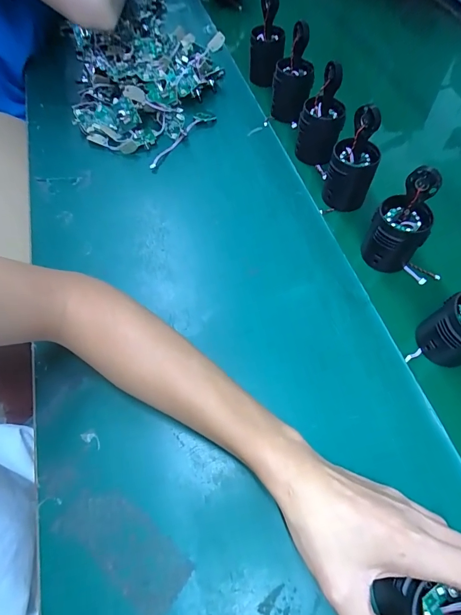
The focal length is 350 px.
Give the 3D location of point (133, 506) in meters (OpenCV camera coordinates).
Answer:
(-0.078, 0.161, 0.283)

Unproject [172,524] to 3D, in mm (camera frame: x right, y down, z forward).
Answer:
(-46, 172, 277)

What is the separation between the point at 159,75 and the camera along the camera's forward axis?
1.686ft

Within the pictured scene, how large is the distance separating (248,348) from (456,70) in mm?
887

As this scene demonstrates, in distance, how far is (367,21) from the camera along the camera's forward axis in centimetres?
93.4

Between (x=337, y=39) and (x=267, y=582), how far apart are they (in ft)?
4.16

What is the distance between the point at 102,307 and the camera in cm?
29.9

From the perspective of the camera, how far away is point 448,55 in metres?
0.83

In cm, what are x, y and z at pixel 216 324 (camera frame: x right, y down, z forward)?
(-1.5, 1.8, 36.7)

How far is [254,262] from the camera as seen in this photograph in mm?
413

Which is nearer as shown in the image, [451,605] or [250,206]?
[451,605]

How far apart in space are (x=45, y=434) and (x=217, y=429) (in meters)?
0.16

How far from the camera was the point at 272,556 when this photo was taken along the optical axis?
0.876 ft

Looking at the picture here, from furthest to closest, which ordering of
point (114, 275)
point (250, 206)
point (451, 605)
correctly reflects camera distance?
point (250, 206)
point (114, 275)
point (451, 605)

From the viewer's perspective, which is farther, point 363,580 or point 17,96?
point 17,96

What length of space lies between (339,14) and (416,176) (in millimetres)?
990

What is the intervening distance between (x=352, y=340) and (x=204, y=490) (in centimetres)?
19.8

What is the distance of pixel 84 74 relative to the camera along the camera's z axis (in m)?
0.54

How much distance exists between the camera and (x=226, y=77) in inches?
23.08

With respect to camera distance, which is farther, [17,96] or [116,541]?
[17,96]

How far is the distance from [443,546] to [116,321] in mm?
269

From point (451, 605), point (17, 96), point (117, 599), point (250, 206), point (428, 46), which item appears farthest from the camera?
point (428, 46)

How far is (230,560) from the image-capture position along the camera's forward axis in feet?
0.88
